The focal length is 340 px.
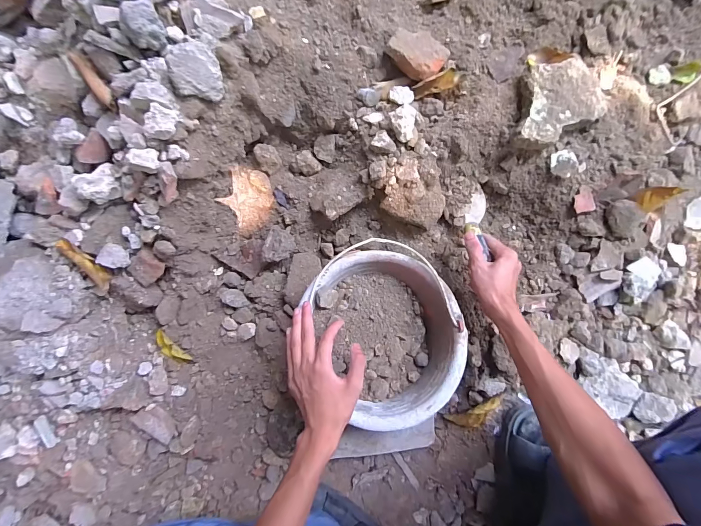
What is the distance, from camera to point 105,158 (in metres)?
0.526

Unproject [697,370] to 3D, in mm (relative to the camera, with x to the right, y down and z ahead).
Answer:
(614, 189, 604)

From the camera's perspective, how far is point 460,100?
59.0 centimetres

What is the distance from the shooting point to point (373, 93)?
58.1cm

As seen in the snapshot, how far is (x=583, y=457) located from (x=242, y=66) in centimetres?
65.2

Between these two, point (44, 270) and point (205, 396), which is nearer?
point (44, 270)

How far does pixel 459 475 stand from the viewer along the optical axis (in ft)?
1.997

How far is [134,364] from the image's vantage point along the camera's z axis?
605 mm

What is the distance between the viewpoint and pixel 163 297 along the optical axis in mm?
627

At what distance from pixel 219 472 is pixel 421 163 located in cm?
68.2

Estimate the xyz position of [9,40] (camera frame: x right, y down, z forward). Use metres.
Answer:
(-0.530, -0.346, 0.531)

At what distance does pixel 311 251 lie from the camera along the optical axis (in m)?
0.661

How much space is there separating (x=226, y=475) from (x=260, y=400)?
154 mm

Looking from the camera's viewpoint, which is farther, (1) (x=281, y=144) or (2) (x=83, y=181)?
(1) (x=281, y=144)

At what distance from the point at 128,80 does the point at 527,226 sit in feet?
2.144

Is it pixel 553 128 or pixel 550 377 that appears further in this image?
pixel 553 128

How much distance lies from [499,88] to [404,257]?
33.4 cm

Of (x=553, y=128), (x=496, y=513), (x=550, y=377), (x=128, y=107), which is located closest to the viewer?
(x=550, y=377)

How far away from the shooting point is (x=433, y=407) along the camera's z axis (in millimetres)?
458

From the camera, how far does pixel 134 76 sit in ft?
1.478

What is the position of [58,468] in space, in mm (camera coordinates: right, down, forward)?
(-525, 370, 614)

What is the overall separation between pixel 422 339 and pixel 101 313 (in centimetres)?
55.7

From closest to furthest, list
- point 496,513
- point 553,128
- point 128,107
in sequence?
point 128,107 → point 553,128 → point 496,513
